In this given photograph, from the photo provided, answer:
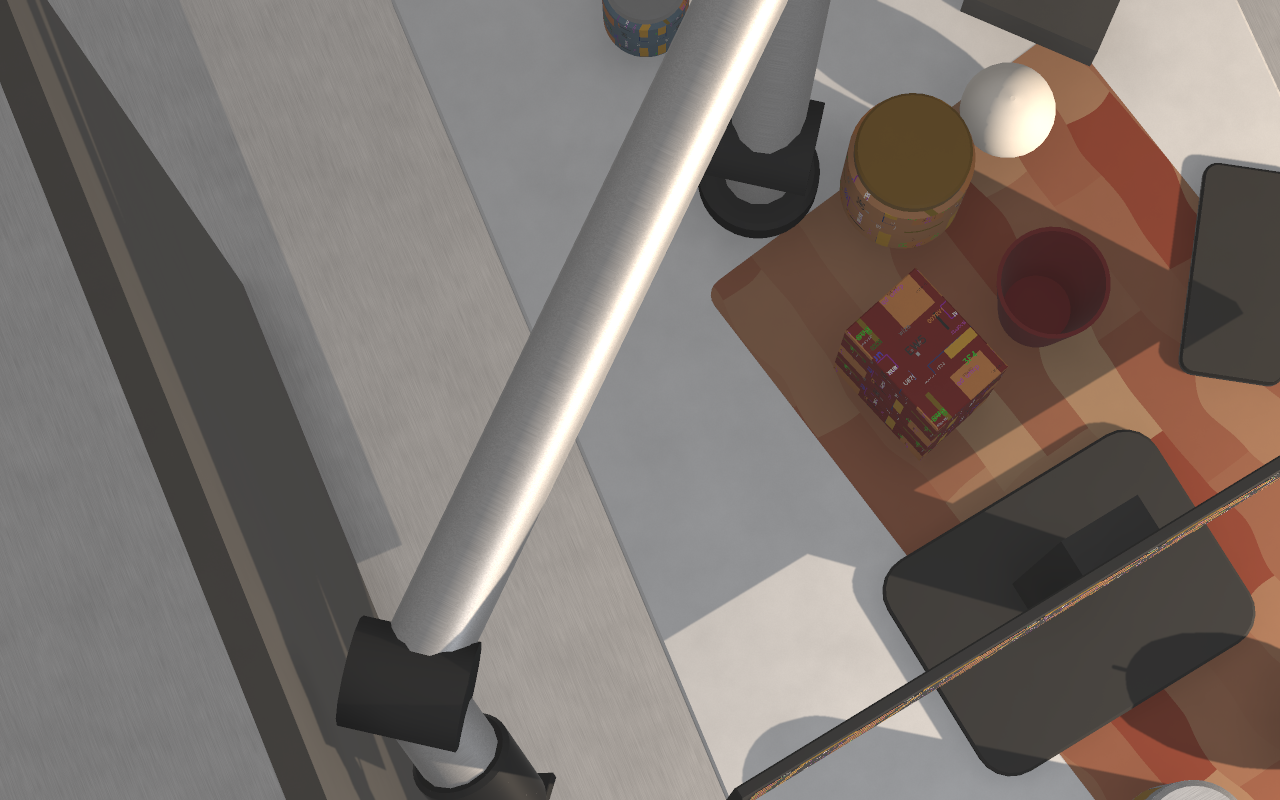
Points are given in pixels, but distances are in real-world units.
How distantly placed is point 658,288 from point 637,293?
421mm

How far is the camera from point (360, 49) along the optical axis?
2992mm

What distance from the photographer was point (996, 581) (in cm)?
218.2

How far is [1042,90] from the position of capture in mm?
2186

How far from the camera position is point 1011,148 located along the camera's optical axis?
2.192 m

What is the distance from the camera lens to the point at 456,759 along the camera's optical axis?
183.4cm

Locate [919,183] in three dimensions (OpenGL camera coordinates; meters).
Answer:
(0.187, 0.145, -2.109)

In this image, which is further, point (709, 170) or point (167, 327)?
point (709, 170)

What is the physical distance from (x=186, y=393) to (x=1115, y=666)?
707 millimetres

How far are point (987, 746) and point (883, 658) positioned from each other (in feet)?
0.306

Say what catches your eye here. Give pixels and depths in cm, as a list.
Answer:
- box [918,364]: 206.3 cm
- cup [1051,286]: 222.0 cm

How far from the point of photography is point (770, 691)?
85.90 inches

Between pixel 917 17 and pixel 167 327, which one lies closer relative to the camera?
pixel 167 327

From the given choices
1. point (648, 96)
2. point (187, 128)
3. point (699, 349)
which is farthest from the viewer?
point (187, 128)

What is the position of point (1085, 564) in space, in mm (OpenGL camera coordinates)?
(270, -100, -1913)

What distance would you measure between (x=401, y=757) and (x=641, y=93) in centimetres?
54.8

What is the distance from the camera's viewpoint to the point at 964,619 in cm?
217.8

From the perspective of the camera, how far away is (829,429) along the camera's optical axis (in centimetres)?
220.9
